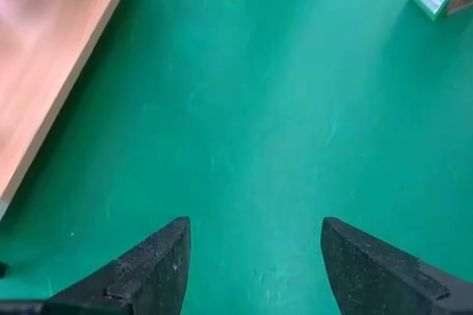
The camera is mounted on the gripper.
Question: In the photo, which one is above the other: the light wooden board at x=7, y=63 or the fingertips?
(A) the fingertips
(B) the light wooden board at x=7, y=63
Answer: B

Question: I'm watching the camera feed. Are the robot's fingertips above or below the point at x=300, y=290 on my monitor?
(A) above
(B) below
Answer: A

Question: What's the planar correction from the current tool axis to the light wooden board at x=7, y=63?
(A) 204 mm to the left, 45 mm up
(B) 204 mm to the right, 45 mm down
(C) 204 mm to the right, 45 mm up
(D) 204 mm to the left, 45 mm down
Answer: A

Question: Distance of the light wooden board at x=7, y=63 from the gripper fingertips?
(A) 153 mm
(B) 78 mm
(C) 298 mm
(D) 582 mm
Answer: C

